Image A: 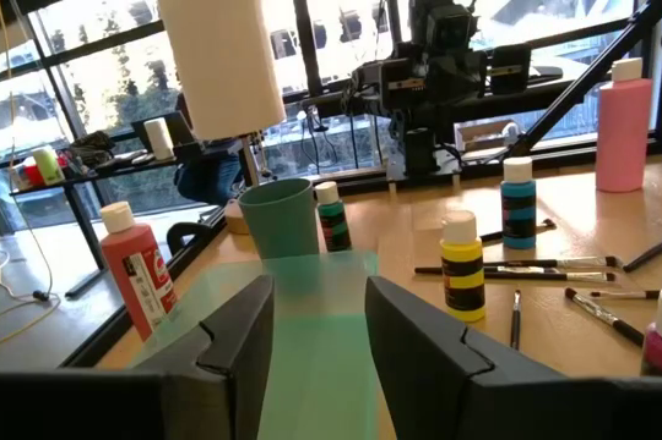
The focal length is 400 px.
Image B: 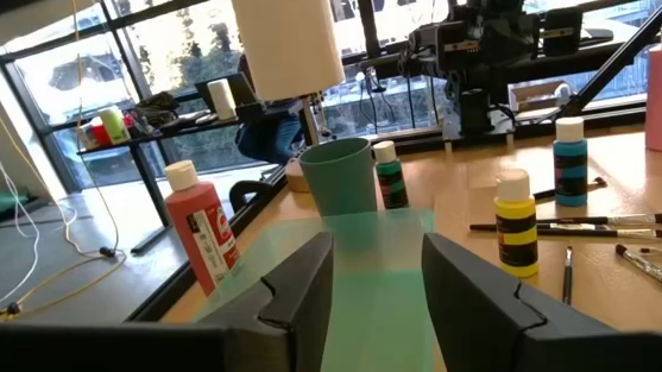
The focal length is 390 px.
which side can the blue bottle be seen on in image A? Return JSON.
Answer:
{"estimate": "right"}
